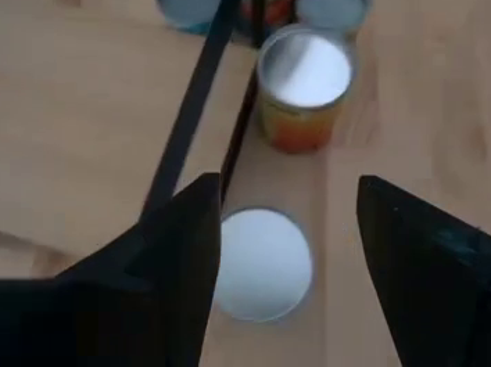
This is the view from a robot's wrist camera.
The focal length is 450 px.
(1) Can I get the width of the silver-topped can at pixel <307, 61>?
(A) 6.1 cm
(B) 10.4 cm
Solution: A
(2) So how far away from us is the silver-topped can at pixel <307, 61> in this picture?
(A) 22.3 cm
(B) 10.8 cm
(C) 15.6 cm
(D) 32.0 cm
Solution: D
